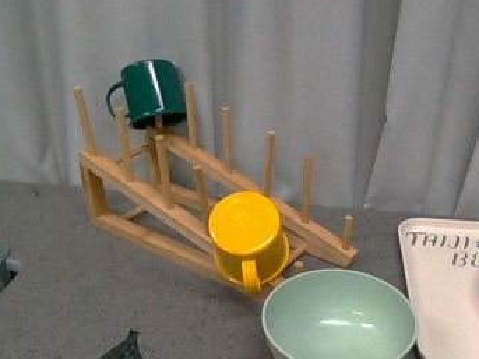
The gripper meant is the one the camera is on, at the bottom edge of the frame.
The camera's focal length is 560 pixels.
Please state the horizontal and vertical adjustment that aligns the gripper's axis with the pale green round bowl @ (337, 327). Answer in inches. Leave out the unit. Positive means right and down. (0.3, 10.4)
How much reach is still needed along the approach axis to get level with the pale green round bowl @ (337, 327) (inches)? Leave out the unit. 14.0
